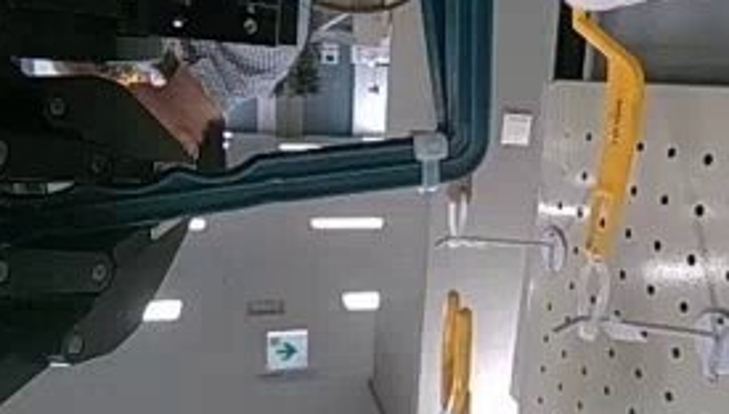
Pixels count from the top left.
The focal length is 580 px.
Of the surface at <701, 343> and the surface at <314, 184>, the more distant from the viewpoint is the surface at <701, 343>.
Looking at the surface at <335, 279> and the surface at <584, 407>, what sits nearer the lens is the surface at <584, 407>.
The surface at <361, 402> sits 129.7 inches from the camera.
